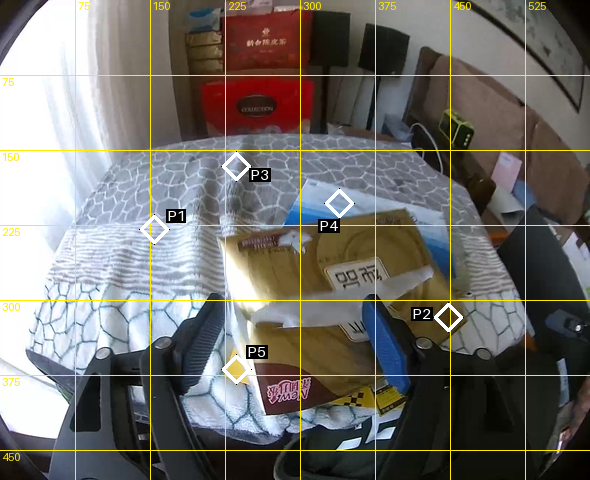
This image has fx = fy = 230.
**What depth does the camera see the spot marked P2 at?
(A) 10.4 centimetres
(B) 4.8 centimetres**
A

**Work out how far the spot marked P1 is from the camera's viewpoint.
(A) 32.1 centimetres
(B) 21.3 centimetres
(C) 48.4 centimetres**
B

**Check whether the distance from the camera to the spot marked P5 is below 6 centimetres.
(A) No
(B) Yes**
A

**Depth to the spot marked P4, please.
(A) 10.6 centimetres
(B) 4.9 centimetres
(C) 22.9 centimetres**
C

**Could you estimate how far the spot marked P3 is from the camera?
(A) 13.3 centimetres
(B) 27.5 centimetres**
B

